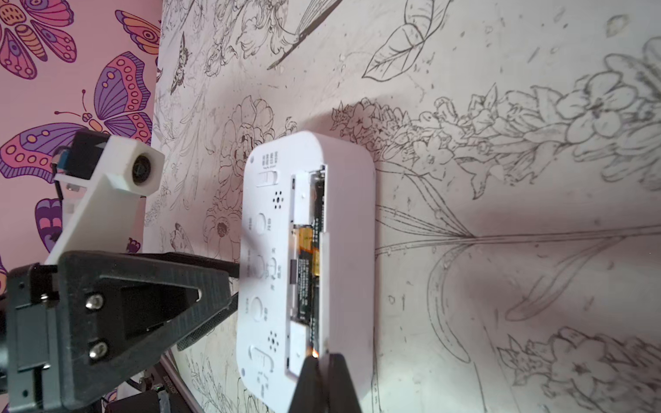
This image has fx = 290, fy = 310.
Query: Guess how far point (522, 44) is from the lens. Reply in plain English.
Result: I'd say 12.4 centimeters.
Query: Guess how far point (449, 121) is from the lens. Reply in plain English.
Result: I'd say 14.5 centimeters.
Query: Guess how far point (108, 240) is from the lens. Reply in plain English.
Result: I'd say 18.1 centimeters.
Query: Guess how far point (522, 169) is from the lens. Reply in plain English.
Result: I'd say 12.2 centimeters.
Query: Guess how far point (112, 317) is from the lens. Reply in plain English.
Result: I'd say 14.1 centimeters.
